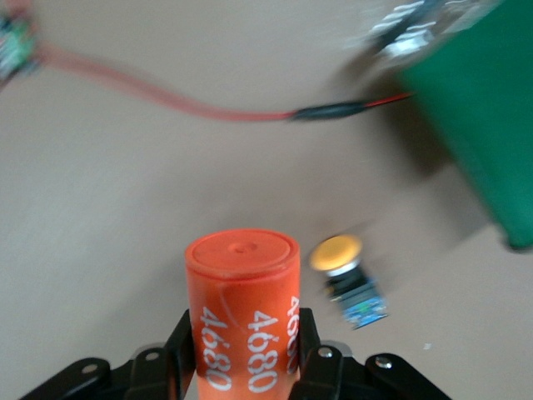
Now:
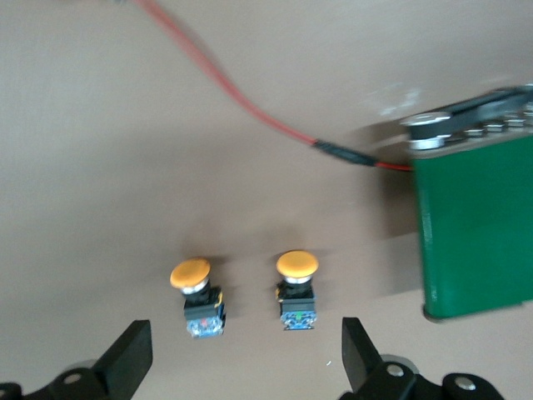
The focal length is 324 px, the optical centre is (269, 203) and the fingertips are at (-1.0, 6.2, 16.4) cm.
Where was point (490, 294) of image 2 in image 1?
out of view
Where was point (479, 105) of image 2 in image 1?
out of view
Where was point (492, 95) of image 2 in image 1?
out of view
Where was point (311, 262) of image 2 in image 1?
[349, 243]
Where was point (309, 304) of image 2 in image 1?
[367, 291]
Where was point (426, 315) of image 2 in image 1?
[516, 249]
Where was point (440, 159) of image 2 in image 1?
[442, 54]
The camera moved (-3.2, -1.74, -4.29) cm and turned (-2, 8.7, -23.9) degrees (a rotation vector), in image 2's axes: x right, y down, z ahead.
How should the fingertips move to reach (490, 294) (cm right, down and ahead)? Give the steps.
Match in image 1: out of view, so can't triangulate
Depth ≈ 26.9 cm
Right of the camera ≈ 18.6 cm
Down from the camera ≈ 7.6 cm
From the fingertips = (right, down, depth) − fingertips = (18.6, 7.6, 26.9) − (-1.0, 6.2, 16.4) = (19.6, 1.4, 10.5) cm
Is that point where the fingertips would close? no
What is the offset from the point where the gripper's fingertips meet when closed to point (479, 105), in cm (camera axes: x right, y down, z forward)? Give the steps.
Match in image 1: out of view, so can't triangulate
Depth ≈ 23.5 cm
Right of the camera ≈ 15.4 cm
Down from the camera ≈ -7.2 cm
From the fingertips = (right, down, depth) − fingertips = (15.4, -7.2, 23.5) − (-1.0, 6.2, 16.4) = (16.4, -13.4, 7.1) cm
Is that point where the fingertips would close? no
